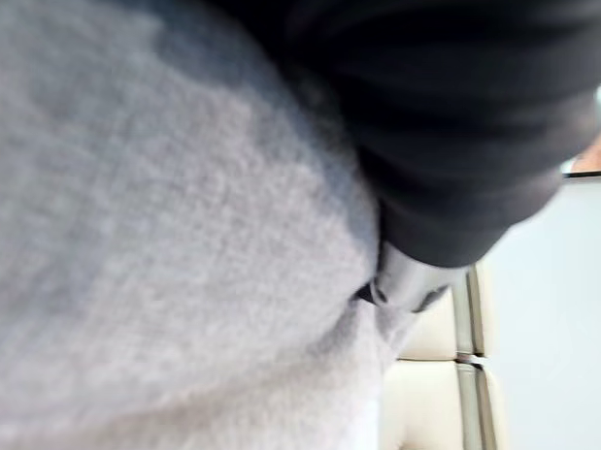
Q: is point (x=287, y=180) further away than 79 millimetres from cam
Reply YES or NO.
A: NO.
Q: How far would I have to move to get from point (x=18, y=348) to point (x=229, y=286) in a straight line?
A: About 3.3 centimetres.
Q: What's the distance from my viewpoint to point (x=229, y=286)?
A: About 6.1 centimetres.
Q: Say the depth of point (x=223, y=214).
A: About 5.8 centimetres.
